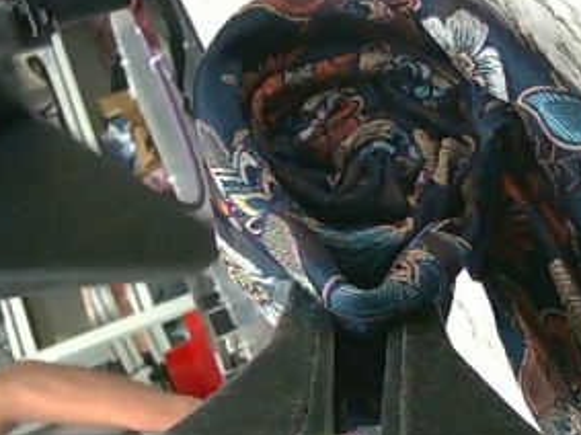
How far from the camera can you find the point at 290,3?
13.9 cm

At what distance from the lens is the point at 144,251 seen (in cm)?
21.0

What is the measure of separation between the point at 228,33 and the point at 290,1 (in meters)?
0.012

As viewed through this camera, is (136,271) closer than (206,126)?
No

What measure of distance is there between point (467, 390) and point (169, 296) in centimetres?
218.7

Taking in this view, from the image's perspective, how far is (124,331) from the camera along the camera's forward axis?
2219mm

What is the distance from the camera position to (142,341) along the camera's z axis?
2225mm

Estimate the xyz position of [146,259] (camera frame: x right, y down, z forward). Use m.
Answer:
(-0.035, 0.010, 0.208)

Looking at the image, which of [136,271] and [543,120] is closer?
[543,120]

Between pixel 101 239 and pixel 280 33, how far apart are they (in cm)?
9.3

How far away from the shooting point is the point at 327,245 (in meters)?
0.119

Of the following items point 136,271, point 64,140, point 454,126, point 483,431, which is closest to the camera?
point 483,431

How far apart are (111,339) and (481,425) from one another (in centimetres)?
221.8

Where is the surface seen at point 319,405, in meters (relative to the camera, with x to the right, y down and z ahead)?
(0.003, 0.021, 0.090)

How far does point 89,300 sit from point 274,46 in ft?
7.283

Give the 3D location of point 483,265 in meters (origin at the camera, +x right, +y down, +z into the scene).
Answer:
(0.032, 0.008, 0.132)

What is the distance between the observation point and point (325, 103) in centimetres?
13.8

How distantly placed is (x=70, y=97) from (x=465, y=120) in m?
2.618

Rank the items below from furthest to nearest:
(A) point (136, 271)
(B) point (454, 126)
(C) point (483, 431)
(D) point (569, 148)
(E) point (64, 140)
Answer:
1. (E) point (64, 140)
2. (A) point (136, 271)
3. (B) point (454, 126)
4. (D) point (569, 148)
5. (C) point (483, 431)

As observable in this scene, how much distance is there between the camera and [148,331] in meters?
2.220

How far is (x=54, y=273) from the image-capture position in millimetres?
206

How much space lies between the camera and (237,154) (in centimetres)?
12.5

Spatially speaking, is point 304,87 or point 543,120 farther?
point 304,87
